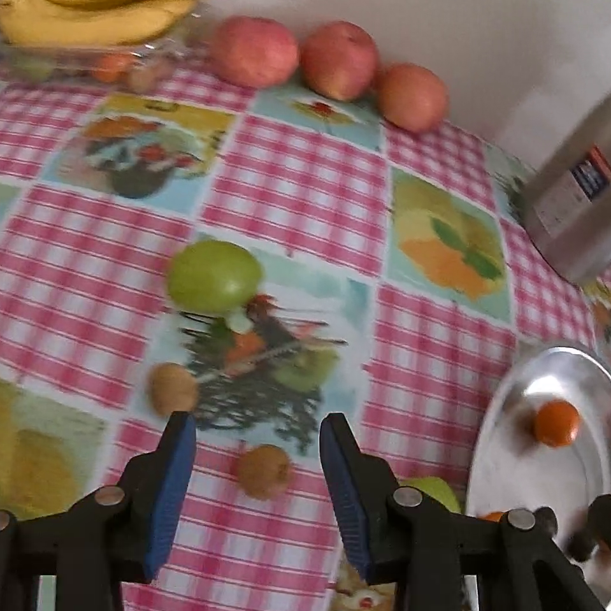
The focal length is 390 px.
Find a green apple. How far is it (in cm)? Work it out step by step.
Location: (215, 276)
Edges: (167, 268), (259, 287)
Apparent size = √((259 − 167)² + (287 − 268)²) = 94 px
Real size ≈ 4.9 cm
Depth = focal length × real size / apparent size = 390 × 4.9 / 94 = 20.3 cm
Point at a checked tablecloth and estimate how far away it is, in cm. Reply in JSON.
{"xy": [94, 266], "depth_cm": 21.6}
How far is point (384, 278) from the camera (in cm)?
24.6
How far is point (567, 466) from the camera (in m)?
0.214
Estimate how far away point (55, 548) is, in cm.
6.1
